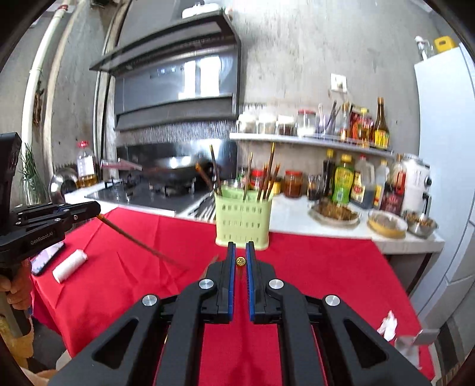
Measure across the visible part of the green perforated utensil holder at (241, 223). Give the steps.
Physical span ≈ 13.3 cm
Opposite edges: (216, 216), (269, 220)
Span in the image = √((269 − 216)² + (220 − 216)²) = 53 px
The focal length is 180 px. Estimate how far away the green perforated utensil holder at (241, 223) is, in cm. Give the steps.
Depth = focal length × physical span / span in the image = 180 × 13.3 / 53 = 45.2 cm
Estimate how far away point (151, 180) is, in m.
0.739
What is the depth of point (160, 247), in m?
0.445
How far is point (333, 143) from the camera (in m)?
0.691
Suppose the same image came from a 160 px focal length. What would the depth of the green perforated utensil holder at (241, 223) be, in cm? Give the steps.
Depth = focal length × physical span / span in the image = 160 × 13.3 / 53 = 40.2 cm
